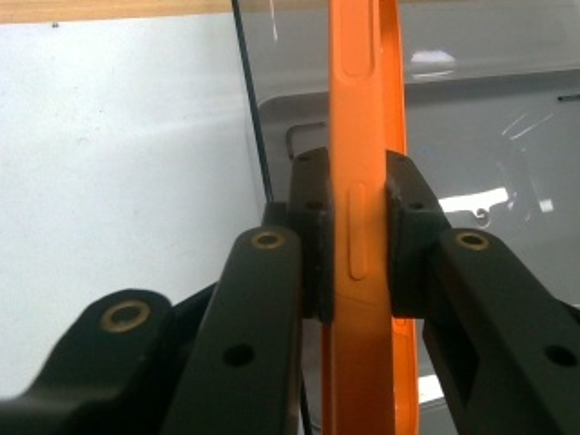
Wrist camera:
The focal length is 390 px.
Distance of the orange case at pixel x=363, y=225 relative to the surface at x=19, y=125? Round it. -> Around 0.19 m, point to point.
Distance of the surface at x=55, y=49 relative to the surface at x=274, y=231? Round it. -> Around 0.19 m, point to point.
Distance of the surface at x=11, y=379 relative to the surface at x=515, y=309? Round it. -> Around 0.19 m, point to point.
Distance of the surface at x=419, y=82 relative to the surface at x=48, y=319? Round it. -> Around 0.22 m, point to point.
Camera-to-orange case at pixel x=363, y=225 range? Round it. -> Estimated at 0.09 m.
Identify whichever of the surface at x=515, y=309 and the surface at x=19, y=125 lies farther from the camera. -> The surface at x=19, y=125 is further away.
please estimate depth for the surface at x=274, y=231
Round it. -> It's 0.08 m away.
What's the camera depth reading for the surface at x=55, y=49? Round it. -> Depth: 0.21 m.
